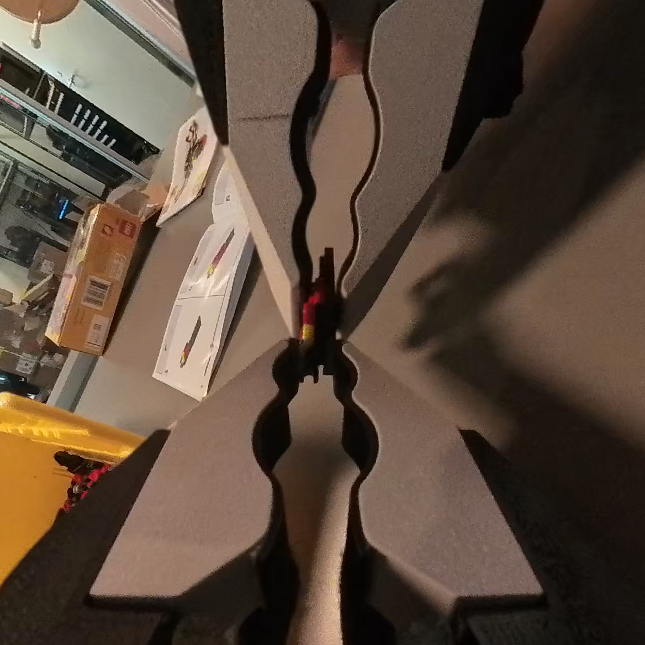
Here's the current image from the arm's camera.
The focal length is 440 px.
Is the surface at (371, 128) nearer to the camera than the surface at (308, 365), or the other way round? Answer: the surface at (308, 365)
Using depth, how far is the surface at (355, 254) from the surface at (613, 139), in millimetres? Answer: ~83 mm
the depth at the surface at (308, 499), in millimetres? Answer: ~166 mm
how far away is the surface at (613, 139) from the camera in this shot
In millimetres, please. Answer: ~142 mm
Compute the depth of the surface at (311, 358) in camera coordinates. In millimetres, please. Answer: ~138 mm
From this vantage point, how far off is the surface at (181, 115), in millimetres? Answer: ~4113 mm
